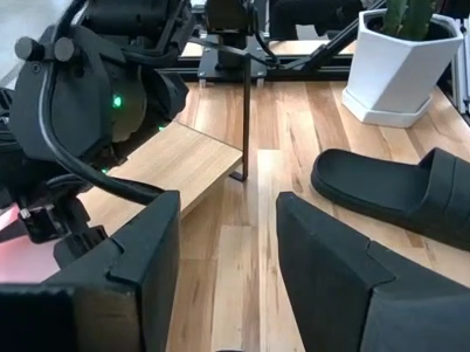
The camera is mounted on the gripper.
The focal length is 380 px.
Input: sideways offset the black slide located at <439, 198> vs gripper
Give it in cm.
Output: right: 24.4
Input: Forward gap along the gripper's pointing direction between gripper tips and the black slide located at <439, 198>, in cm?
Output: 26.1
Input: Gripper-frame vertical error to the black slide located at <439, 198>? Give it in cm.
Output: down: 13.4
